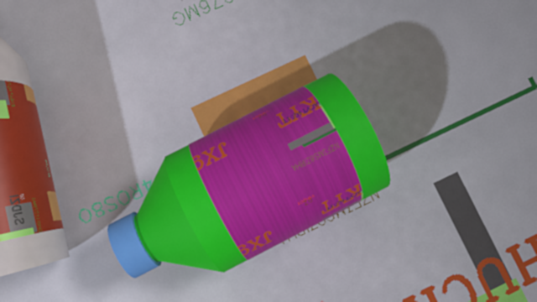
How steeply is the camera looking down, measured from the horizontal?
Around 85 degrees.

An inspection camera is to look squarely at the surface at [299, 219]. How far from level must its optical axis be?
Around 38 degrees.

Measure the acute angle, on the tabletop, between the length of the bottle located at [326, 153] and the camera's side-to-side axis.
Around 27 degrees.

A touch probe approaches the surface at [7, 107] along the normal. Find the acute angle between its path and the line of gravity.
Around 58 degrees.

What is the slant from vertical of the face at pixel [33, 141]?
Around 10 degrees.

